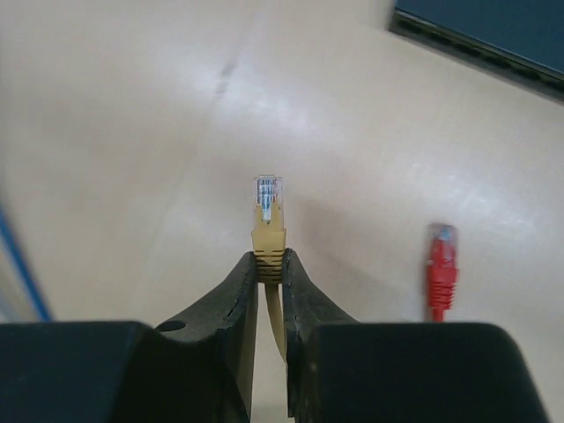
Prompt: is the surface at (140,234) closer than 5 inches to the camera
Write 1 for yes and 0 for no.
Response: 0

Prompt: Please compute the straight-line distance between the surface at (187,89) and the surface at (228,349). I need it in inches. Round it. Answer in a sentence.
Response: My estimate is 7 inches.

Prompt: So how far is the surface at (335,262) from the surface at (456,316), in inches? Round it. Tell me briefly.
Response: Best guess: 3 inches.

